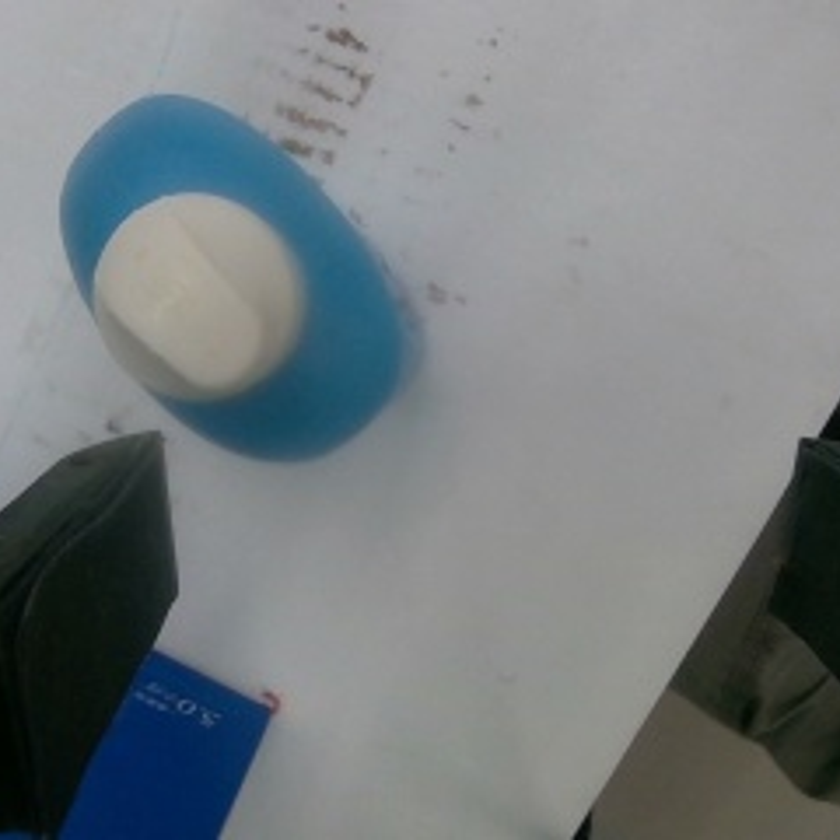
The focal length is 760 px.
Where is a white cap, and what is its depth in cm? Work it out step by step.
Position in the image: (197, 306)
Opposite edges: (123, 223), (269, 369)
Apparent size = sqrt((269 - 123)^2 + (369 - 223)^2) = 206 px
Real size: about 3.3 cm
Distance from the camera = focal length * real size / apparent size = 760 * 3.3 / 206 = 12.2 cm
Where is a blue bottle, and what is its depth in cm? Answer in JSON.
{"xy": [239, 288], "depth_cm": 11.4}
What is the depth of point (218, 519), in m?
0.319
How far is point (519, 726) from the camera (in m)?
0.325
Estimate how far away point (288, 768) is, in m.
0.332
